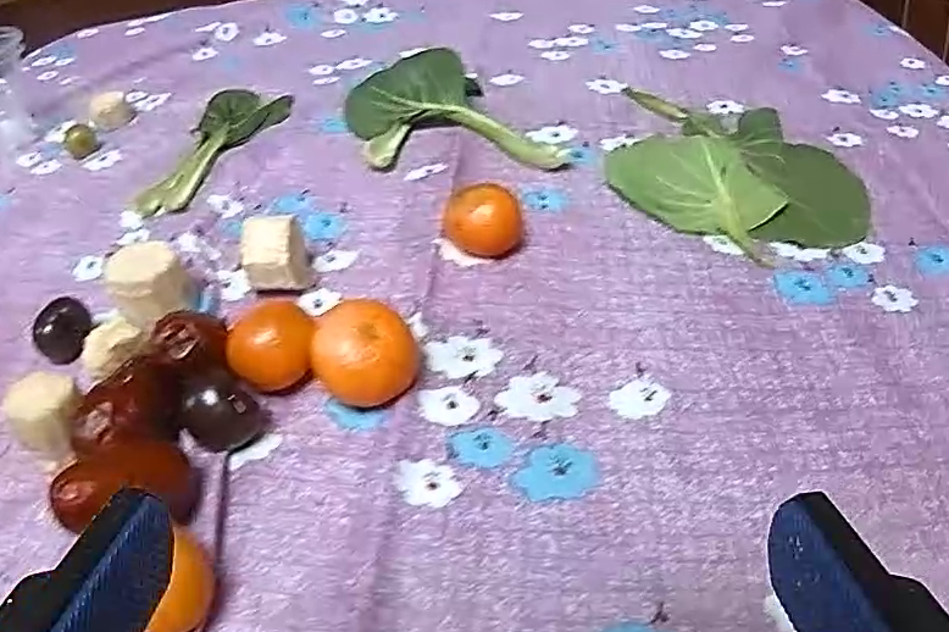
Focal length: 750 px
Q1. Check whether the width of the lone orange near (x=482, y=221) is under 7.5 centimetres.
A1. yes

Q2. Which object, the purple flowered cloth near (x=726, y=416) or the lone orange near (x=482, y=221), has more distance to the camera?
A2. lone orange

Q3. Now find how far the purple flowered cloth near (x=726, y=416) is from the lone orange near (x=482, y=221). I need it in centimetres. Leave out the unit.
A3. 12.9

